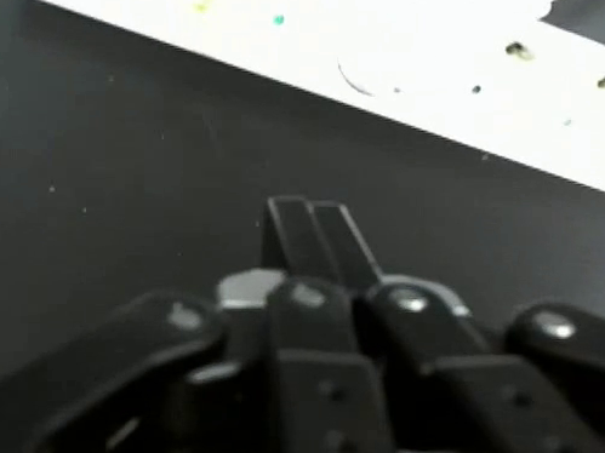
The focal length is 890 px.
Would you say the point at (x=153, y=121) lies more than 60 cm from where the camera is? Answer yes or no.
No
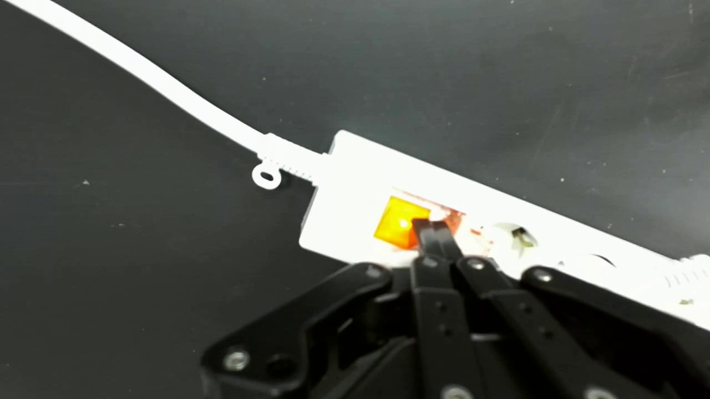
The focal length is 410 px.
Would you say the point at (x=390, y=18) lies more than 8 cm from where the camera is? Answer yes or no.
Yes
